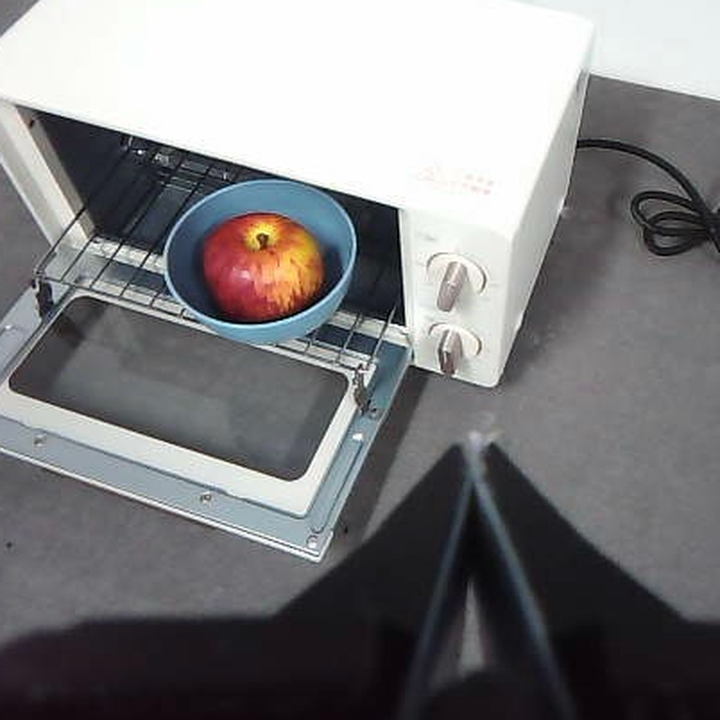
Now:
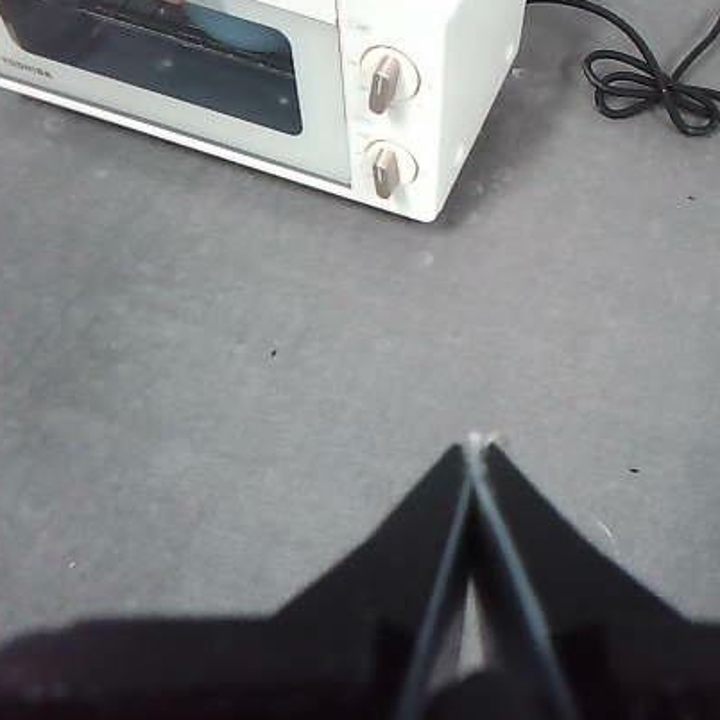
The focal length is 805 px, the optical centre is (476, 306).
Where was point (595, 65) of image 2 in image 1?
[642, 206]
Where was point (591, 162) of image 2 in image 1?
[644, 304]
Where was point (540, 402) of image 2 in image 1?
hidden
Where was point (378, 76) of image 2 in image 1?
[447, 283]
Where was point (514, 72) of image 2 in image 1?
[563, 214]
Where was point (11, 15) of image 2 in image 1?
[87, 208]
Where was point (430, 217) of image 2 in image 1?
[492, 384]
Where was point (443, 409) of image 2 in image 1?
hidden
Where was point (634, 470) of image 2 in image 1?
hidden
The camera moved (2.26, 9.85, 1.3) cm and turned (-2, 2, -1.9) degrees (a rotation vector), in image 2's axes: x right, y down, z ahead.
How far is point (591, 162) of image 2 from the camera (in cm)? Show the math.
Same point in image 1: (644, 304)
Lens distortion: small
Without the rotation = (644, 304) rotated by (2, -2, 1.9) degrees = (615, 281)
Parallax in y = 281 - 162 = 119 px
Pixels from centre = 281 - 306 = -25 px
Depth = (focal length * move down - pixels from centre * move ahead) / parallax = (805 * 9.85 - (-25) * 1.3) / 119 = (7929.25 - (-32.5)) / 119 = 7961.75 / 119 = 66.9 cm
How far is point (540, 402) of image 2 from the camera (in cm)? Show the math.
Same point in image 1: hidden, so can't triangulate
Estimated depth ≈ 53.8 cm
